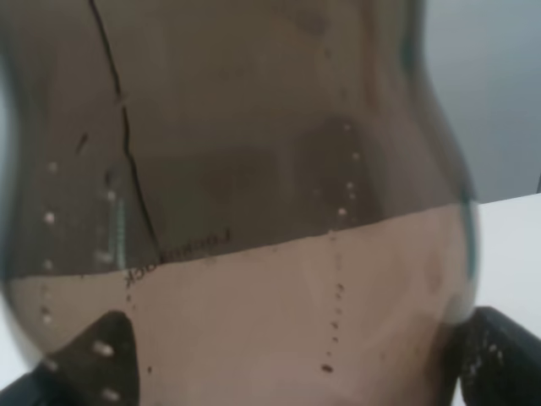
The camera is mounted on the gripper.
Pixel (521, 231): more than 0.15 m from the lens or not?
Yes.
Estimate the camera's range to pixel (490, 214). In m, please.
0.327
Quick one: depth of pixel (16, 364), in m?
0.260
